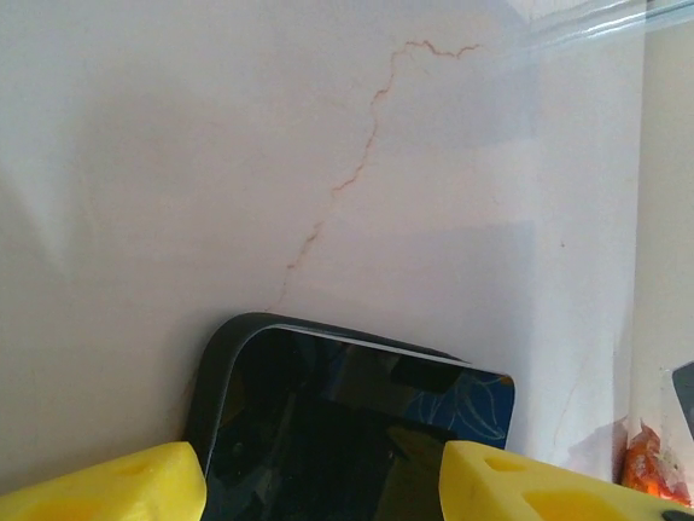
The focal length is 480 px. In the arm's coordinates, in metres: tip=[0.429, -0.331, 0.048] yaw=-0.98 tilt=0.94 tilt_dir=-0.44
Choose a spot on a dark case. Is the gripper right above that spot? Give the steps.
Dark case: pixel (202, 381)
Spot straight below the gripper: (253, 446)
Gap right in the image ≈ -0.009 m
Gap up in the image ≈ 0.016 m
Image right, in the arm's axes = (cos(yaw), sin(yaw)) = (cos(-0.98), sin(-0.98)) = (0.557, -0.830)
Image up, in the arm's axes = (-sin(yaw), cos(yaw)) = (0.830, 0.557)
Move = gap right × image right + gap up × image up = -0.009 × (0.557, -0.830) + 0.016 × (0.830, 0.557) = (0.008, 0.016) m
New position = tip + move = (0.429, -0.331) + (0.008, 0.016) = (0.437, -0.315) m
Length of the move = √(0.008² + 0.016²) = 0.018 m
Lined up (within 0.02 m)? 0.018 < 0.02, so yes
